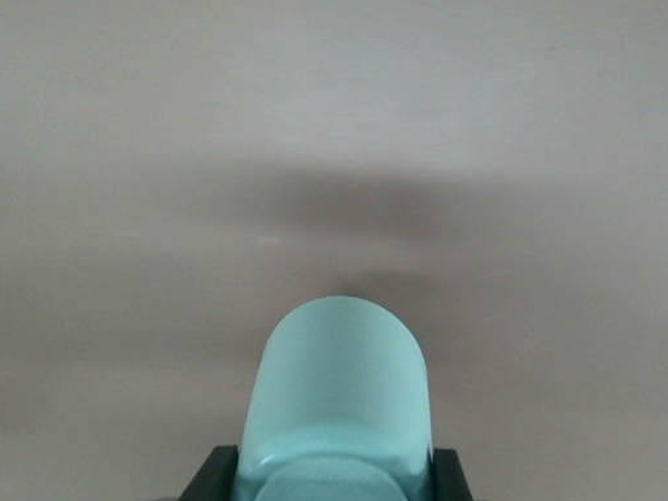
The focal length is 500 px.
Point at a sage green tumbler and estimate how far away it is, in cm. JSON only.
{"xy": [332, 489], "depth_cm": 13.1}
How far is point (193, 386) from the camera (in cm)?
33.5
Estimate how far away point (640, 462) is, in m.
0.35
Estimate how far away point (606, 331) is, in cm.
32.2
